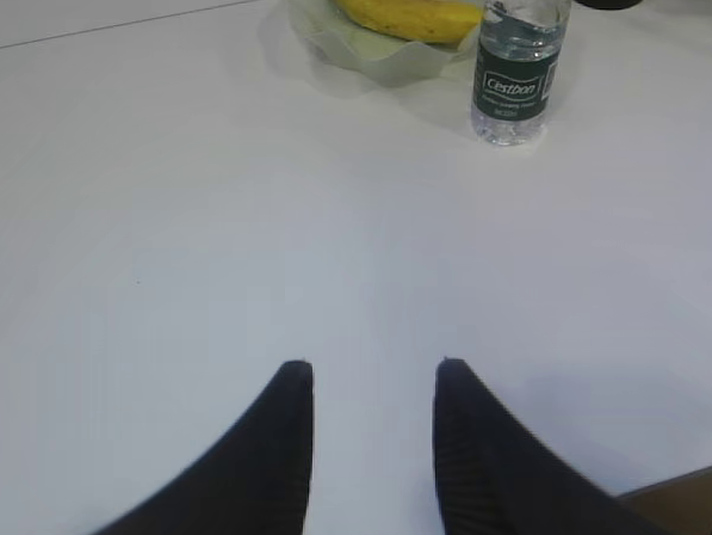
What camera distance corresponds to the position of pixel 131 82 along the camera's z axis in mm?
565

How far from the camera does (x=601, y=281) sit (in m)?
0.39

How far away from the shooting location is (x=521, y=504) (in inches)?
2.81

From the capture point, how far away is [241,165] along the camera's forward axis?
0.49 metres

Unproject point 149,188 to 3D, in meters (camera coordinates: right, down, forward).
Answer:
(-0.167, -0.064, 0.477)

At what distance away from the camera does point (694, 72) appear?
1.705ft

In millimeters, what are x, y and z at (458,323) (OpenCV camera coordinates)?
(67, 36, 381)

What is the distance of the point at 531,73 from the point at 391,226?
0.489 feet

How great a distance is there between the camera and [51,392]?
37.5cm

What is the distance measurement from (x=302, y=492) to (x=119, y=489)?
27.5cm

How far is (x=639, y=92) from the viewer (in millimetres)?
507

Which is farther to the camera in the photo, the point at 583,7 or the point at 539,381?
the point at 583,7

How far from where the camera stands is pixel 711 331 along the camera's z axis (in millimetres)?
364

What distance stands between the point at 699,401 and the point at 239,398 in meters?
0.27

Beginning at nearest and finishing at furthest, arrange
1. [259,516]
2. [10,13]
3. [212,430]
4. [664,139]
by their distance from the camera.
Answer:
[259,516], [212,430], [664,139], [10,13]

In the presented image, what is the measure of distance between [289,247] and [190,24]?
335 mm

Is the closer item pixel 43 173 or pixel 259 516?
pixel 259 516

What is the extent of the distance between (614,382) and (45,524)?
0.33 metres

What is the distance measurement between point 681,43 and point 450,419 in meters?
0.58

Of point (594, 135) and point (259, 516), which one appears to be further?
point (594, 135)

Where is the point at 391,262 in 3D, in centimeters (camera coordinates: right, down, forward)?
(2.5, -0.4, 41.4)

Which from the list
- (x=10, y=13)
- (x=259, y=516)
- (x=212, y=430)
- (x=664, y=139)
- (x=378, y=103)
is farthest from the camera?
(x=10, y=13)

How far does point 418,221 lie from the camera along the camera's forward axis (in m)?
0.43
